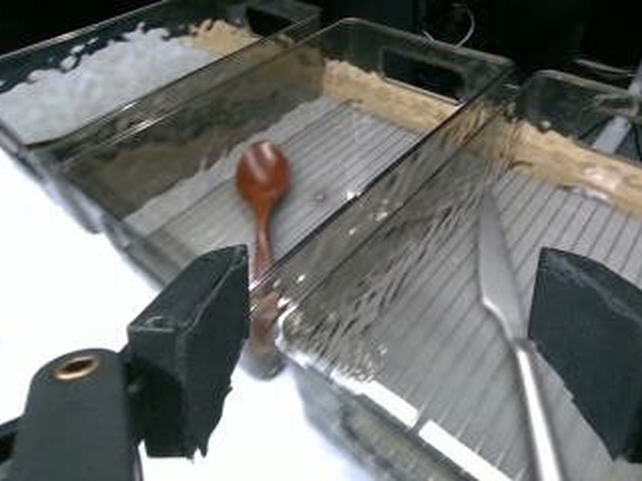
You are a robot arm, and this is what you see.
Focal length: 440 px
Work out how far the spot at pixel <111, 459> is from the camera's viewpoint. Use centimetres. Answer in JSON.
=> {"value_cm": 4.7}
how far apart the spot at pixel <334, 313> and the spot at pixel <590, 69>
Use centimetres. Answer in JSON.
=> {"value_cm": 200.7}
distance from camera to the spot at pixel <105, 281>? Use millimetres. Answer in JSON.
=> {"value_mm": 294}
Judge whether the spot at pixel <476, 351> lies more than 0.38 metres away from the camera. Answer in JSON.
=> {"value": false}
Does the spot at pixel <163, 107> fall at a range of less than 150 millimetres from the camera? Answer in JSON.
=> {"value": false}
